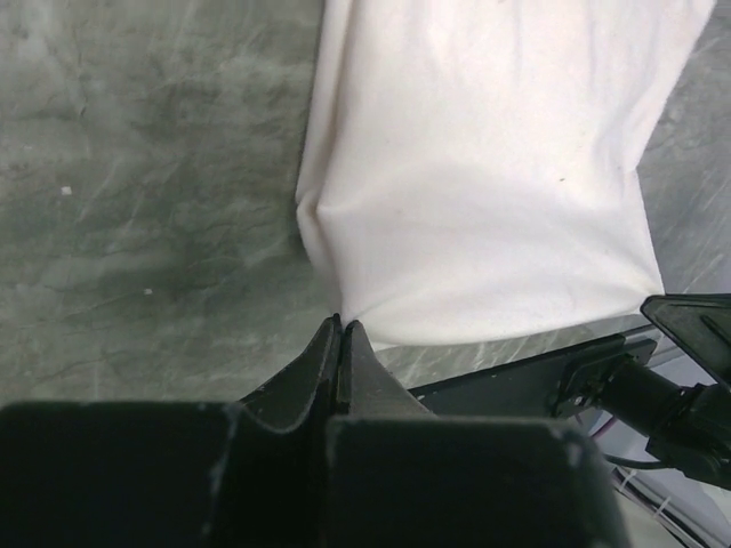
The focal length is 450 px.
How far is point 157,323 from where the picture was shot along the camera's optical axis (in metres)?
0.172

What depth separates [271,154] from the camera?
170 millimetres

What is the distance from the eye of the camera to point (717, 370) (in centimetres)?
29.2

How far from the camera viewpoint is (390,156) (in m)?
0.189

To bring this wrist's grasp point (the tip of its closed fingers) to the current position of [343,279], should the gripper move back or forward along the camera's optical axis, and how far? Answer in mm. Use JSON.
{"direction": "forward", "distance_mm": 20}

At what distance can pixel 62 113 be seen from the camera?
0.420ft

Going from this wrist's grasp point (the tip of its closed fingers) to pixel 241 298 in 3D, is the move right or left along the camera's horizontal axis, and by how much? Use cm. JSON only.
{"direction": "left", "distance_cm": 4.6}

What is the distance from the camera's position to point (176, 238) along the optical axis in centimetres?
16.2

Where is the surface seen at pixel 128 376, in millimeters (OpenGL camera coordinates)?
(-92, -39, -174)

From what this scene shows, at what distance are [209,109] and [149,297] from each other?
7.2 centimetres

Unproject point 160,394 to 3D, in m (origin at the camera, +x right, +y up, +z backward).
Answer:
(-0.085, -0.049, -0.186)

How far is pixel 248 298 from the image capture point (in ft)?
0.626

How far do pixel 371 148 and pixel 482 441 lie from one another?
16.4 centimetres

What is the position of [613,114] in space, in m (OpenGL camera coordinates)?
(0.150, 0.098, -0.266)

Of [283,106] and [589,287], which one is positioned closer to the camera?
[283,106]

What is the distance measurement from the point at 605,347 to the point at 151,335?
0.438 metres

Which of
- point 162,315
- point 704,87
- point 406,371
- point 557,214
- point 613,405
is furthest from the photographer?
point 613,405

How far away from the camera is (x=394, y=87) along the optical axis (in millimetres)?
178

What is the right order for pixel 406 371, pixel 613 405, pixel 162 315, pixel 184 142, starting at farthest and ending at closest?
pixel 613 405
pixel 406 371
pixel 162 315
pixel 184 142

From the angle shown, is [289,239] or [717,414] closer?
[289,239]

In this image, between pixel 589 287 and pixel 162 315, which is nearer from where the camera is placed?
pixel 162 315

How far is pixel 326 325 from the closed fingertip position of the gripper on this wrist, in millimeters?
14

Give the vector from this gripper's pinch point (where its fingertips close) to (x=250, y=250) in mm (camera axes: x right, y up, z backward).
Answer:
(-40, 28, -33)

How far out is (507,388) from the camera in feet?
1.191

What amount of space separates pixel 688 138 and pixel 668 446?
0.897 ft

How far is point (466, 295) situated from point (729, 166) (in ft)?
1.397

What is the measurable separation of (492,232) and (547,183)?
54 millimetres
